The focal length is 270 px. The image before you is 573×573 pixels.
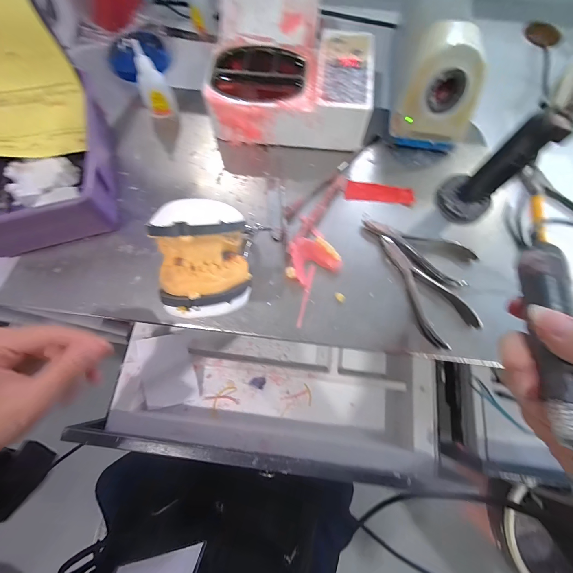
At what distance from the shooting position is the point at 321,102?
0.297 metres

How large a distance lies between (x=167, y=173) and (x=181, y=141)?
0.053 m

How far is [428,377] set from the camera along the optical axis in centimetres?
40.1

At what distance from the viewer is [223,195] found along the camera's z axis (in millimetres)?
326

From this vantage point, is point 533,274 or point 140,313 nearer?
point 533,274

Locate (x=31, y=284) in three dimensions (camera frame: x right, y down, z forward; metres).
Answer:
(-0.276, -0.002, 0.297)

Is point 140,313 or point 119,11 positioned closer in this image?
point 140,313

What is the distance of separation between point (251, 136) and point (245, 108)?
0.039 metres

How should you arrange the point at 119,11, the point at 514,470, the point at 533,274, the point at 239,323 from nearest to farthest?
the point at 533,274 → the point at 239,323 → the point at 514,470 → the point at 119,11

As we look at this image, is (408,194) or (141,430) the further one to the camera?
(141,430)

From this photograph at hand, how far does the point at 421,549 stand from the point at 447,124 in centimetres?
123.6

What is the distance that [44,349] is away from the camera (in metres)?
0.208

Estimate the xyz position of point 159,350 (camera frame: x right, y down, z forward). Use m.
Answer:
(-0.189, 0.095, 0.406)

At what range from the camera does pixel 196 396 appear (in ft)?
1.355

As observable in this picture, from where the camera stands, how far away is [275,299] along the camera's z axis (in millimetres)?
288

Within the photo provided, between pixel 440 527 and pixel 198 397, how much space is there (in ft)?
3.311

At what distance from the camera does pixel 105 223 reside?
11.63 inches

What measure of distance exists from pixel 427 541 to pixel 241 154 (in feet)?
4.152

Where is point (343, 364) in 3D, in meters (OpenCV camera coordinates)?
(0.092, 0.124, 0.439)

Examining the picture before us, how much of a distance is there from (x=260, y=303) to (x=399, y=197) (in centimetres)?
20.9

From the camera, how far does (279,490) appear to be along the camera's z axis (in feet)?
1.279

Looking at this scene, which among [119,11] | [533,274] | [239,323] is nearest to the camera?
[533,274]

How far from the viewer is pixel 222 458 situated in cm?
32.7
